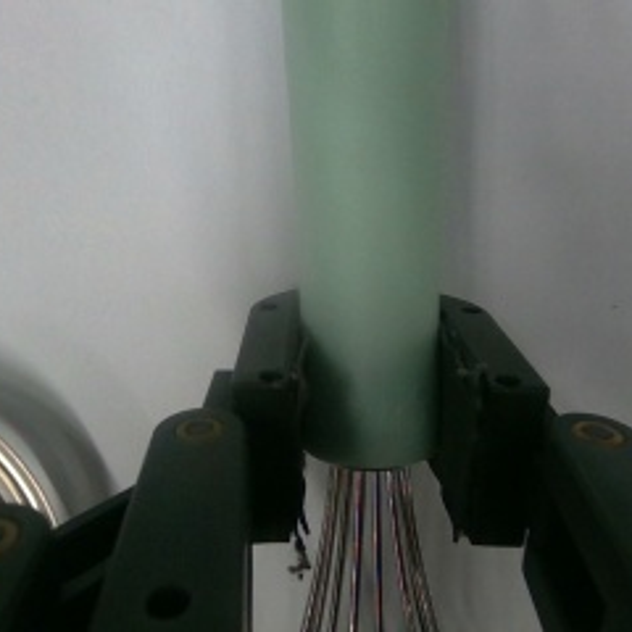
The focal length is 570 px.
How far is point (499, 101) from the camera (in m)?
0.10
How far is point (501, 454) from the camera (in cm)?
7.5
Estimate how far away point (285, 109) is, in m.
0.11
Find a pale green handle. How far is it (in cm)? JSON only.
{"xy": [367, 48], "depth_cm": 7.3}
